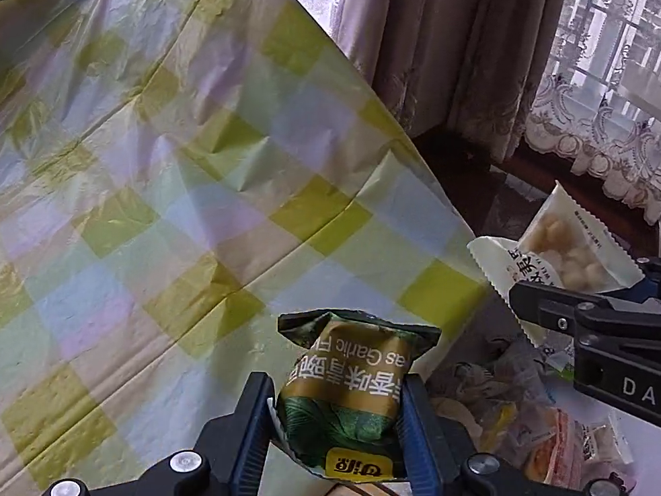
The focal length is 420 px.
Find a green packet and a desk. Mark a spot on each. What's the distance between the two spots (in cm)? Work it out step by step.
Green packet: pixel (354, 383), depth: about 11.2 cm
Desk: pixel (70, 189), depth: about 29.3 cm
Difference in the image plane: about 24.8 cm
Depth difference = 29.3 - 11.2 = 18.1 cm
Distance = sqrt(difference in the image plane^2 + depth difference^2) = sqrt(24.8^2 + 18.1^2) = 30.7 cm
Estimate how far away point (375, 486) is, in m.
0.18
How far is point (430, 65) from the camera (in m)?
1.27
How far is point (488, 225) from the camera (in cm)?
153.8
